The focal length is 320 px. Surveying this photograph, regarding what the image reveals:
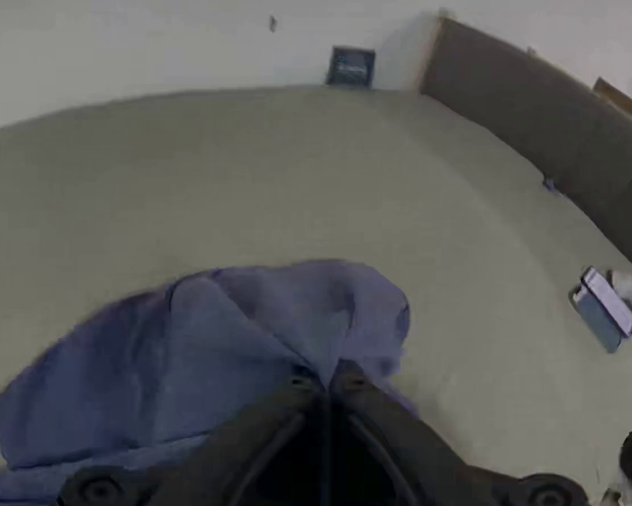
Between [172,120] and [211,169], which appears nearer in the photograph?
[211,169]

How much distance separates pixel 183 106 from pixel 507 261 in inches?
28.65

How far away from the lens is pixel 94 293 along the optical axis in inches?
11.85

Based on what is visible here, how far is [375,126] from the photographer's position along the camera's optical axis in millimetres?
717

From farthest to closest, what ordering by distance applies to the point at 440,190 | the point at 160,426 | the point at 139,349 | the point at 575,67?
the point at 575,67 > the point at 440,190 > the point at 139,349 > the point at 160,426

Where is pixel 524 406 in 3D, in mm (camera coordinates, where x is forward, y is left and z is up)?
(313, -251, -194)

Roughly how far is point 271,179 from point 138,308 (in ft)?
0.969

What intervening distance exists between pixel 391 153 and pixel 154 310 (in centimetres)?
54.2

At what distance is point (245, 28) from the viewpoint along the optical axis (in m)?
0.726

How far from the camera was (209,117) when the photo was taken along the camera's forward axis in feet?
2.003

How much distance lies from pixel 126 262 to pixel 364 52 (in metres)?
1.005

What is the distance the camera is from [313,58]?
2.928ft

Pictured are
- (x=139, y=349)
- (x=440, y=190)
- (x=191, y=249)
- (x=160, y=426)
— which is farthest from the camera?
(x=440, y=190)

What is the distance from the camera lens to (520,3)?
1015mm

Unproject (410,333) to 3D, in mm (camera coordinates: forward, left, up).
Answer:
(355, -108, -95)

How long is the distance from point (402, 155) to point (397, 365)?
0.465 m

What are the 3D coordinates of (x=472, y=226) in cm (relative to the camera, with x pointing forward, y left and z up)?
(51.9, -27.4, 4.3)

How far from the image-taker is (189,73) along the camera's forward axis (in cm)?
75.2

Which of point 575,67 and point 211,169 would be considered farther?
point 575,67

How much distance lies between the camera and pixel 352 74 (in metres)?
0.998

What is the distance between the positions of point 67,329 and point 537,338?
0.587 metres

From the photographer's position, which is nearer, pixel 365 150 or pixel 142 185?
pixel 142 185

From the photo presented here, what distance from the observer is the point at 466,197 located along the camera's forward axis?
57.7 cm
